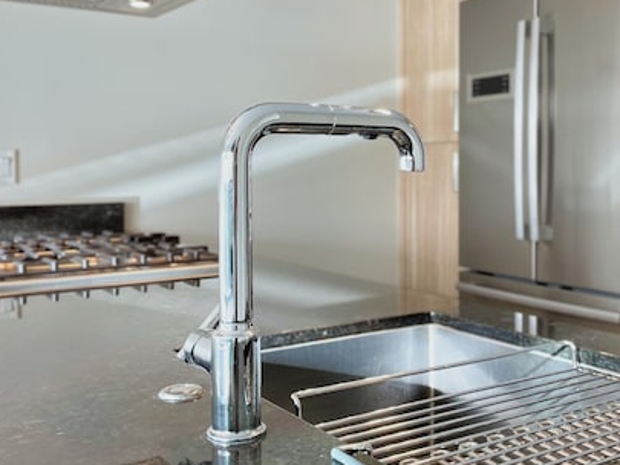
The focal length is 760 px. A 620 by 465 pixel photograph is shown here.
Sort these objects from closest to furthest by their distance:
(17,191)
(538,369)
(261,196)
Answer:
(538,369) < (17,191) < (261,196)

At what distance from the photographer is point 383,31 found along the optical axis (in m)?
3.38

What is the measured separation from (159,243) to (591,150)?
4.50 feet

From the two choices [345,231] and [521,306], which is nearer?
[521,306]

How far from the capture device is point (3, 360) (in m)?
1.00

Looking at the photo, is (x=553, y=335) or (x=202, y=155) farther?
(x=202, y=155)

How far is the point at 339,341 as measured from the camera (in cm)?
123

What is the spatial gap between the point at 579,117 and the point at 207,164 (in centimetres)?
139

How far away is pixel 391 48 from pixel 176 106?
3.54 feet

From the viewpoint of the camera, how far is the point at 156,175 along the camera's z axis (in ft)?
9.41

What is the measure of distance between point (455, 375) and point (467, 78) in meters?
1.89

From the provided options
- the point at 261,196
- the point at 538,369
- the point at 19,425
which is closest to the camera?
the point at 19,425

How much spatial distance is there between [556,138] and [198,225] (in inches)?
53.7

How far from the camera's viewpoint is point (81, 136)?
8.89 feet

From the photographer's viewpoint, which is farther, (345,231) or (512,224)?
(345,231)

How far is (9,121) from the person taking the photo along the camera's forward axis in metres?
2.58

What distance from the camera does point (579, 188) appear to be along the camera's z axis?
243 cm

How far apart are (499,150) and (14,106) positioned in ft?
5.51

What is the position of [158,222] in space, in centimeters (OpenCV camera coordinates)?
(-56, -4, 288)

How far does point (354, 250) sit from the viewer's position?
335cm

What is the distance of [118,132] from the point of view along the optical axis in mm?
2777

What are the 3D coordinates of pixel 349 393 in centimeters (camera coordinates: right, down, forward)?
(7, 26, 124)

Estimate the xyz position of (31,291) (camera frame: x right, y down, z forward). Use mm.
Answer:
(-559, 118, 1598)
